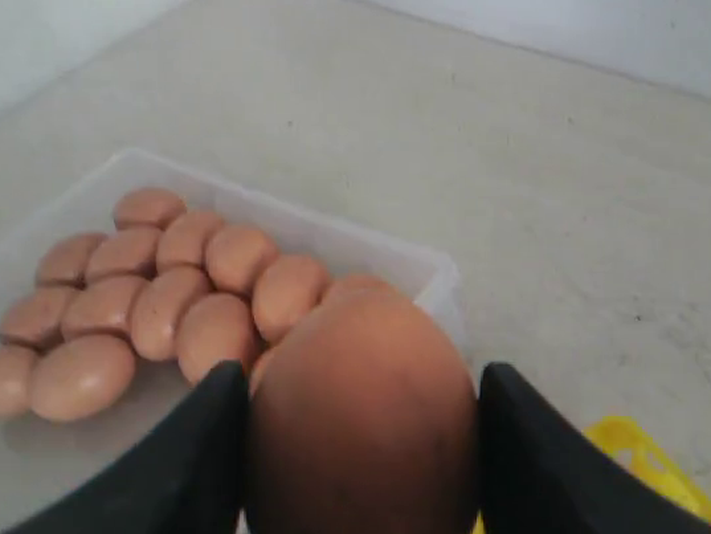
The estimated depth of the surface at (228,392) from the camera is 10.4 centimetres.
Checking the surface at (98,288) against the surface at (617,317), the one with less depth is the surface at (617,317).
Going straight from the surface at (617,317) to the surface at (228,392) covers 24.1 centimetres.
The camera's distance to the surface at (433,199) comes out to 41.1 centimetres.
